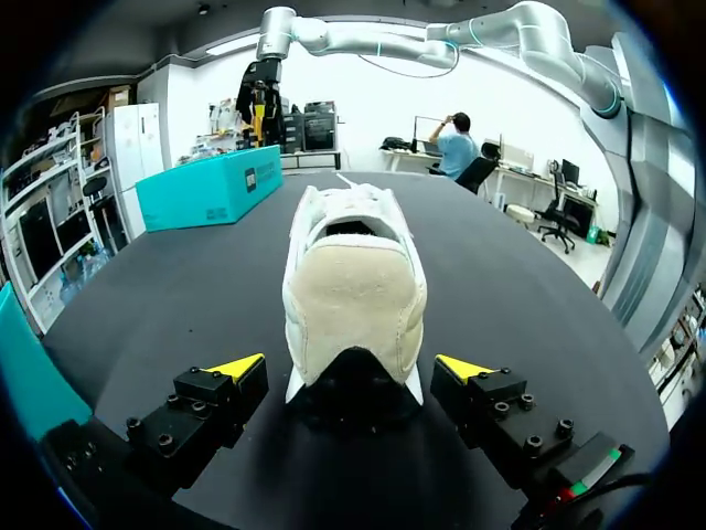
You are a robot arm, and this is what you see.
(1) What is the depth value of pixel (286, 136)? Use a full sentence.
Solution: The distance between the lens and pixel (286, 136) is 92.2 in.
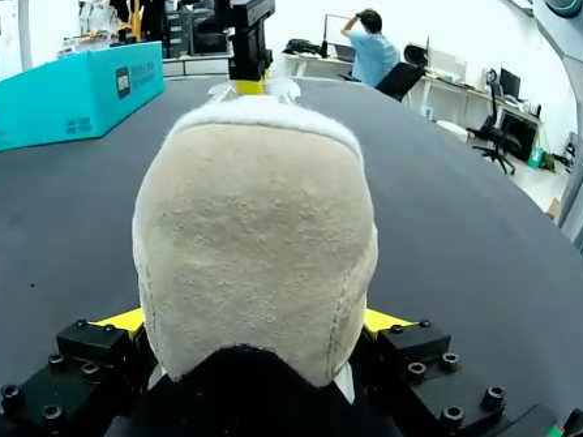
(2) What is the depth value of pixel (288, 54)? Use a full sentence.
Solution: The distance between the lens and pixel (288, 54) is 97.0 in.
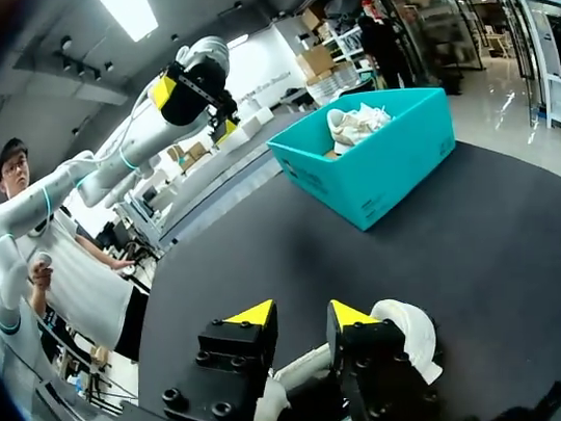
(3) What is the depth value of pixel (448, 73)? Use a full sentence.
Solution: The distance between the lens and pixel (448, 73) is 101.8 in.
